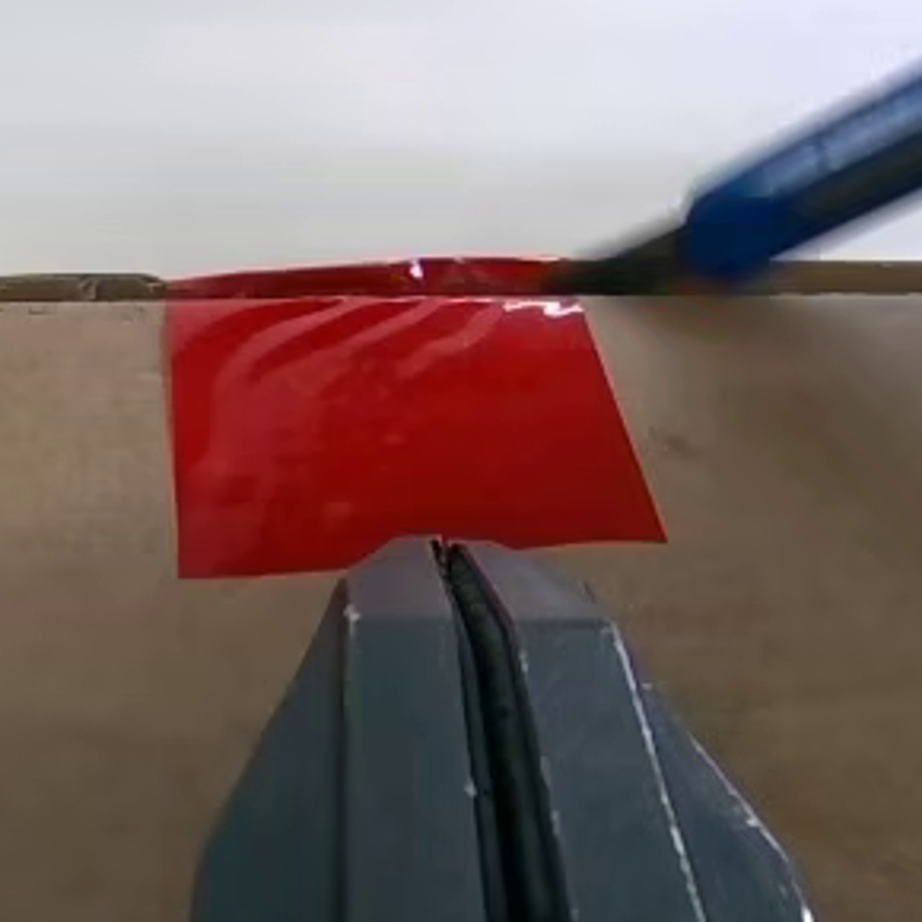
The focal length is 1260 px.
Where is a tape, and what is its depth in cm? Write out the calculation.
Location: (411, 414)
Edges: (172, 443), (620, 412)
Span in pixels = sqrt((620 - 172)**2 + (443 - 412)**2) = 449 px
Real span ~ 4.6 cm
Depth = focal length * real span / span in pixels = 1260 * 4.6 / 449 = 12.9 cm
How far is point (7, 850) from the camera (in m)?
0.092
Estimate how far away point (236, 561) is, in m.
0.112
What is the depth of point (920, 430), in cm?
13.5
